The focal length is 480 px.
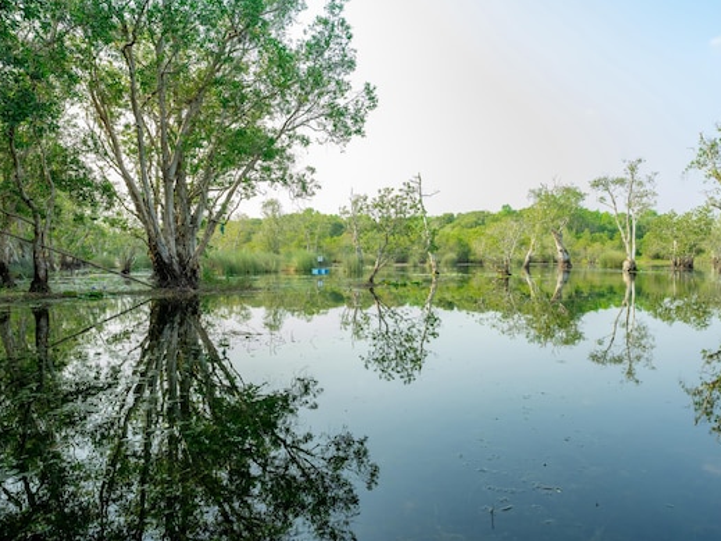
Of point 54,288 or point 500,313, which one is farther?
point 54,288

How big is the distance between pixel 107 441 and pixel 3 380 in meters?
3.45

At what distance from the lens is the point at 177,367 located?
24.9ft

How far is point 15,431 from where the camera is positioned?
5.01 meters

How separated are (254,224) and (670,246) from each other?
191 feet

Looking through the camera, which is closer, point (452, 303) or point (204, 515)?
point (204, 515)

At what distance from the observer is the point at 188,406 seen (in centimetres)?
571

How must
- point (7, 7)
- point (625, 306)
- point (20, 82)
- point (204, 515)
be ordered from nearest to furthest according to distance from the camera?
1. point (204, 515)
2. point (7, 7)
3. point (20, 82)
4. point (625, 306)

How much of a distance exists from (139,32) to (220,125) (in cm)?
444

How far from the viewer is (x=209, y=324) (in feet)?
40.8

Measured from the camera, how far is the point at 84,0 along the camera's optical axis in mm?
14447

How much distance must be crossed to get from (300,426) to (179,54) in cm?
1798

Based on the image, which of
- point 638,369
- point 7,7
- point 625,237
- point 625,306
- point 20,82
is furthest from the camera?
point 625,237

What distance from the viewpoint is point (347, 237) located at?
7116 cm

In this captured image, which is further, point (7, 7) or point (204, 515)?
point (7, 7)

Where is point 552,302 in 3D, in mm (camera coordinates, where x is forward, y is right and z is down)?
(18364, 7494, 1252)

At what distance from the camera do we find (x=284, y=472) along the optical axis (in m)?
4.13

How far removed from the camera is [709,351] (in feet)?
29.9

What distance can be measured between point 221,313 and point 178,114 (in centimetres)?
1101

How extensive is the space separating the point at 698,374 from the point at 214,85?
708 inches

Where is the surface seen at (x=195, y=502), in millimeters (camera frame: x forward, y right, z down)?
(3577, -1205, 1699)

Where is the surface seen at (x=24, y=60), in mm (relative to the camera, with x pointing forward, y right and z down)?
(11531, -7729, -4833)

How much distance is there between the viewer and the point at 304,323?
44.1 ft
